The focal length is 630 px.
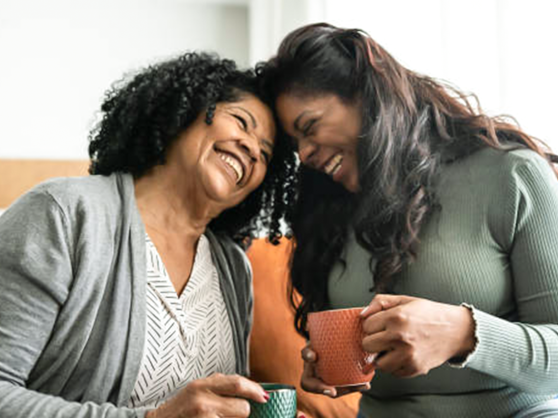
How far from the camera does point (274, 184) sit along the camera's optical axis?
1.51m

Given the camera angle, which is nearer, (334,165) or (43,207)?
(43,207)

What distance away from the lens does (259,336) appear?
158cm

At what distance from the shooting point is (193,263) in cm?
131

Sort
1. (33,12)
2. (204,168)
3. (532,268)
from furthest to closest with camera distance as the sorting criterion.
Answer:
(33,12) > (204,168) > (532,268)

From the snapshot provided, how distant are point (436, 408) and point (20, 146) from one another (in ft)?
6.71

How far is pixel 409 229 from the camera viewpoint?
116 cm

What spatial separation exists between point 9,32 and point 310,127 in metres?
1.86

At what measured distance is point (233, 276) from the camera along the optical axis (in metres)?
1.40

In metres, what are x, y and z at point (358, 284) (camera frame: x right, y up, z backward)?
(0.16, -0.15, -1.25)

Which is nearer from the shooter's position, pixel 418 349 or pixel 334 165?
pixel 418 349

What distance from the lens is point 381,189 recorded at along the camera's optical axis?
3.96 feet

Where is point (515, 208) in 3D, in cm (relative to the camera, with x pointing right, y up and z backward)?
(40, 0, -110)

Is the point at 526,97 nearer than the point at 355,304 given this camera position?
No

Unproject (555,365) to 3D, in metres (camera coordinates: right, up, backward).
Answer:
(0.42, -0.24, -0.99)

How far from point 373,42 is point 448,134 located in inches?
9.3

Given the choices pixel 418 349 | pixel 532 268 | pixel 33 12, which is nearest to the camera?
pixel 418 349

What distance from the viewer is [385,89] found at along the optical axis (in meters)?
1.21

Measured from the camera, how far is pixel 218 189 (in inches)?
49.2

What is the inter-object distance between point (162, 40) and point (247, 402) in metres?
2.29

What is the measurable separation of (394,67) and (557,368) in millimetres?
614

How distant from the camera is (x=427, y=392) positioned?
1.15m

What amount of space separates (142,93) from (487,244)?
75 centimetres
